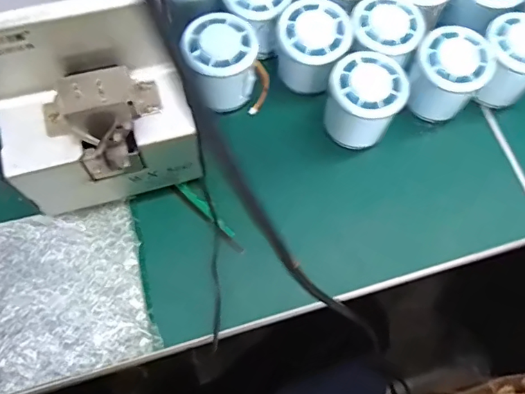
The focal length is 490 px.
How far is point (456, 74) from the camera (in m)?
0.378
